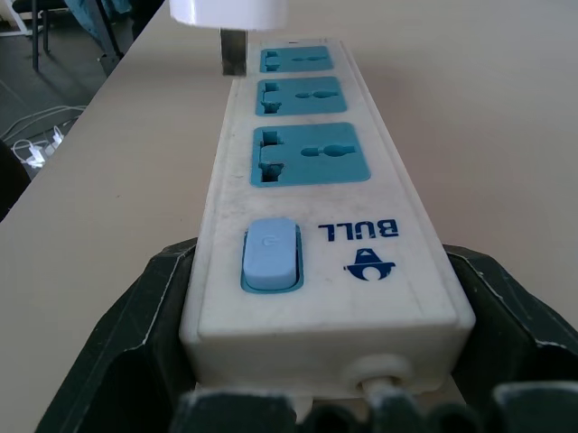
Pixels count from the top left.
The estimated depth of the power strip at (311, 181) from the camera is 9.3 cm.
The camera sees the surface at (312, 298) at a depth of 6.8 cm.
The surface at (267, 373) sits 7.1 cm from the camera.
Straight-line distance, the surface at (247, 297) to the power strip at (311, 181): 3.8 cm.
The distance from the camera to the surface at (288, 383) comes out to 7.3 cm.
